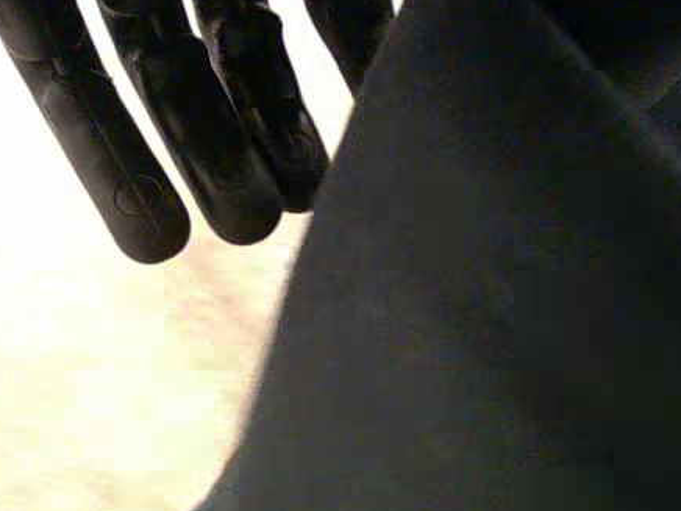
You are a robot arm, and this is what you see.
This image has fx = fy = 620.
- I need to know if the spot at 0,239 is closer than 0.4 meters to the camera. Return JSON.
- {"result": false}
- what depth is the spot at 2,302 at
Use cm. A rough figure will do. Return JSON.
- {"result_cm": 59}
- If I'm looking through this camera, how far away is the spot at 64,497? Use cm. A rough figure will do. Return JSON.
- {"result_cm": 57}
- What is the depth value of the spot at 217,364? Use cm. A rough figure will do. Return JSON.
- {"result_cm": 64}
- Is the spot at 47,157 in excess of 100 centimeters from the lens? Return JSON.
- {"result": false}
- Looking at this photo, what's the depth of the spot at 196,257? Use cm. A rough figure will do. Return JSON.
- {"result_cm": 66}
